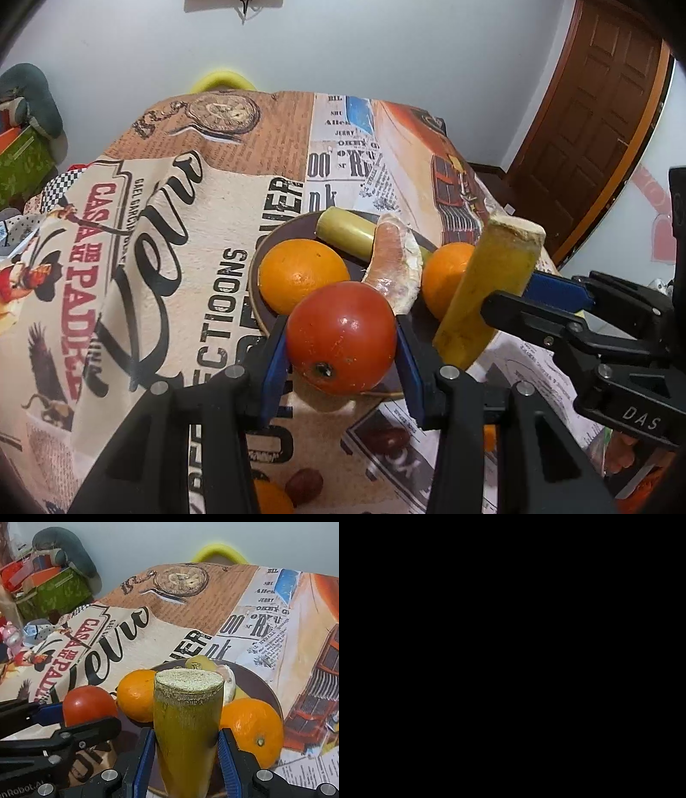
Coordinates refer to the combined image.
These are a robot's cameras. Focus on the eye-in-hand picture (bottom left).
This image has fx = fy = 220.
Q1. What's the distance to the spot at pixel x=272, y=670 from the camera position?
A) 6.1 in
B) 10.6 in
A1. B

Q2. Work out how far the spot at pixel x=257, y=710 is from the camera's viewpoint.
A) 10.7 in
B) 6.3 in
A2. B

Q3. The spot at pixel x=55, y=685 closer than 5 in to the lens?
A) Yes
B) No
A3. B

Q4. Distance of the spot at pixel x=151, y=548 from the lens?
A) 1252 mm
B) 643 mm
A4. A

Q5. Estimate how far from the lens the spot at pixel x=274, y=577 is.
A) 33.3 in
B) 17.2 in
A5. B

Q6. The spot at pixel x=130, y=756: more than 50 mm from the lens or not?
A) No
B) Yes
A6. B

